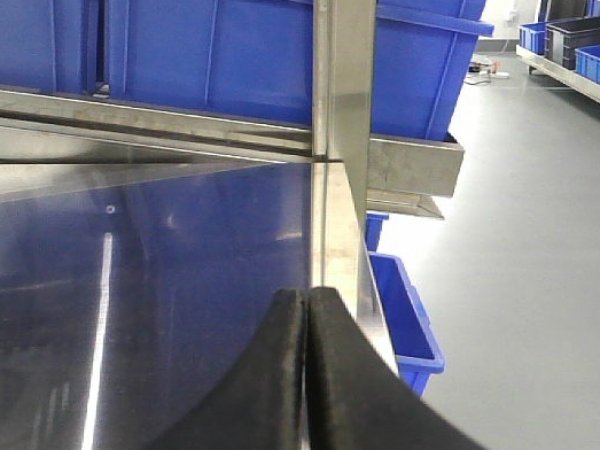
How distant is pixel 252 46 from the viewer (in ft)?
2.259

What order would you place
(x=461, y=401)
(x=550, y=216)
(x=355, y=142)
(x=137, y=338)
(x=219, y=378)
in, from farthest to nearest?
(x=550, y=216)
(x=461, y=401)
(x=355, y=142)
(x=137, y=338)
(x=219, y=378)

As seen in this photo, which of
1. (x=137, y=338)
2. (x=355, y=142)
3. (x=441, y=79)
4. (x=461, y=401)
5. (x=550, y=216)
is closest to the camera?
(x=137, y=338)

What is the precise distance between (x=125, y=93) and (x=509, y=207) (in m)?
1.919

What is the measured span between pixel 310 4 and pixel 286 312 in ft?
2.037

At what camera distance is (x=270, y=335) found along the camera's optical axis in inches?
3.80

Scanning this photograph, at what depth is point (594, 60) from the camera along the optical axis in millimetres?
3316

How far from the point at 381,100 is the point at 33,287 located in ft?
1.565

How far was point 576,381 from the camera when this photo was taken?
1.445 metres

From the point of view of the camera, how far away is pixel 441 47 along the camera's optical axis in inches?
27.37

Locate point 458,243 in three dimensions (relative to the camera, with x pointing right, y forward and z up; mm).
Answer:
(567, 2042, -68)

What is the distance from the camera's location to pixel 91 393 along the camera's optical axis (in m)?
0.317

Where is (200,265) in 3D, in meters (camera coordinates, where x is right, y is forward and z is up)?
(-0.076, 0.437, -0.031)

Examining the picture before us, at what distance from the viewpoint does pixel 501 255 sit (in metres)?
1.979

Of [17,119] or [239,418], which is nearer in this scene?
[239,418]

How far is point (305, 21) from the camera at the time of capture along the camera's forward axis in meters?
0.672

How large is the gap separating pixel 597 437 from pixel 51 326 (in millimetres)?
1295

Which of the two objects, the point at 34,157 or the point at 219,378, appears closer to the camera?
the point at 219,378

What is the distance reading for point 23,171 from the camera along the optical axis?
0.608 meters

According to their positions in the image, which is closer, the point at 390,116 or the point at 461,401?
the point at 390,116

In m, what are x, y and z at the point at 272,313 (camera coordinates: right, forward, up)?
(-0.005, 0.103, -0.016)

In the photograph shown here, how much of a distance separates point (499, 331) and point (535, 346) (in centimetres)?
9.8

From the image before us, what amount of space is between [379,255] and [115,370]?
3.155 feet
